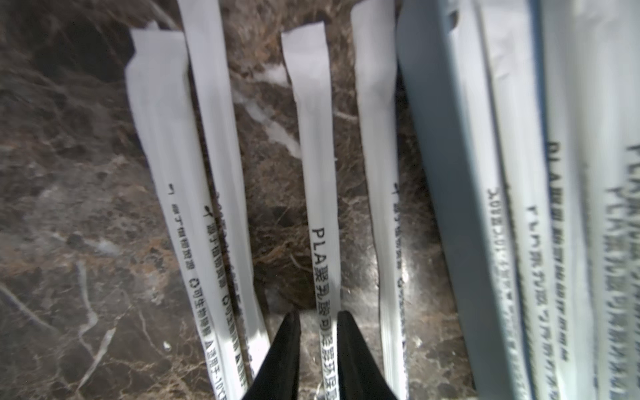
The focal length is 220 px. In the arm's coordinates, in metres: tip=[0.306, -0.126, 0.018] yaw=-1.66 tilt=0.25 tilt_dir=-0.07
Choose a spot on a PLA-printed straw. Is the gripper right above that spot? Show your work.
PLA-printed straw: at (317, 156)
Going straight down, the gripper lands at: (314, 312)
Gap right in the picture ≈ 0.000 m
Gap up in the picture ≈ 0.064 m
Picture right, in the arm's axes = (cos(yaw), sin(yaw)) = (cos(-1.66), sin(-1.66)) = (-0.089, -0.996)
Picture up, in the arm's axes = (-sin(yaw), cos(yaw)) = (0.996, -0.089)
Move = gap right * picture right + gap up * picture up = 0.000 * (-0.089, -0.996) + 0.064 * (0.996, -0.089) = (0.064, -0.006) m
Goal = tip + move = (0.306, -0.126) + (0.064, -0.006) = (0.370, -0.132) m
Distance to move = sqrt(0.064^2 + (-0.006)^2) = 0.064 m
Lined up (within 0.02 m)? 0.064 >= 0.02, so no
